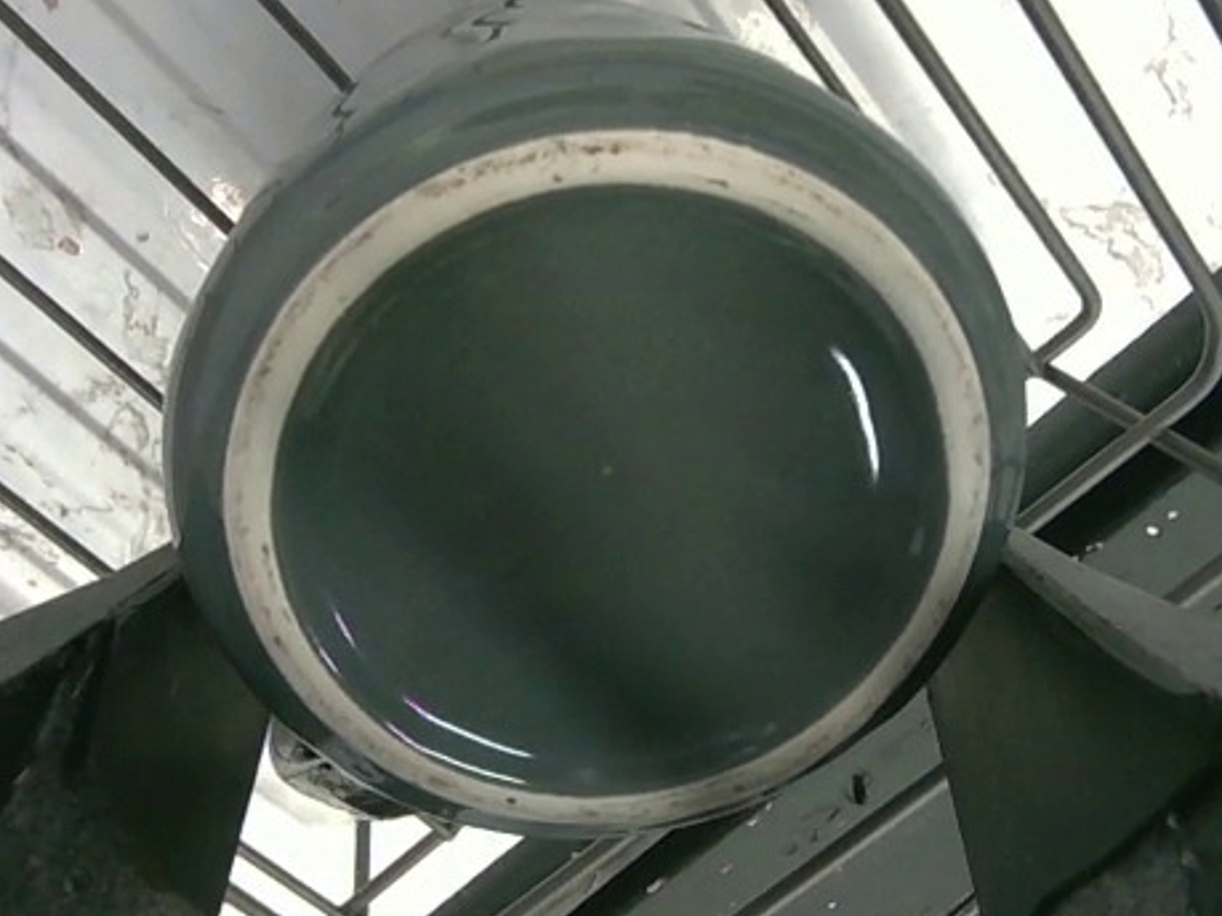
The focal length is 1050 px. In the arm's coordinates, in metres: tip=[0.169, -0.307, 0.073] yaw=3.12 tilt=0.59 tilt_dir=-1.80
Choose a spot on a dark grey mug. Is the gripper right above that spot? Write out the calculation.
Dark grey mug: at (597, 461)
Spot straight below the gripper: (599, 515)
Error right in the picture ≈ -0.006 m
Error up in the picture ≈ 0.026 m
Picture right, in the arm's axes = (cos(yaw), sin(yaw)) = (cos(3.12), sin(3.12)) = (-1.000, 0.022)
Picture up, in the arm's axes = (-sin(yaw), cos(yaw)) = (-0.022, -1.000)
Move = error right × picture right + error up × picture up = -0.006 × (-1.000, 0.022) + 0.026 × (-0.022, -1.000) = (0.005, -0.026) m
New position = tip + move = (0.169, -0.307) + (0.005, -0.026) = (0.174, -0.333) m
Length of the move = √(0.005² + (-0.026)²) = 0.026 m
Lined up (within 0.02 m)? 0.026 ≥ 0.02, so no
